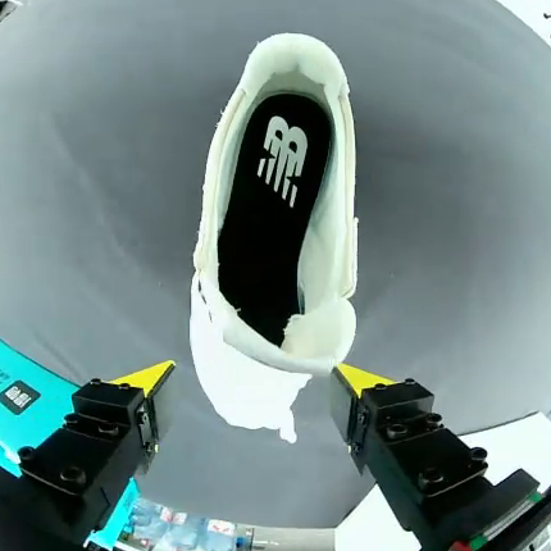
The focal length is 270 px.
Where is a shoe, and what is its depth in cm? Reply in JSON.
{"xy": [274, 255], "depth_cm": 19.0}
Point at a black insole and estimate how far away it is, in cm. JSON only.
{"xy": [286, 140], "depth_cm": 16.9}
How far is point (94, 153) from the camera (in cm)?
22.5
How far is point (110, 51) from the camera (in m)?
0.199
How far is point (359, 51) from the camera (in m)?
0.179
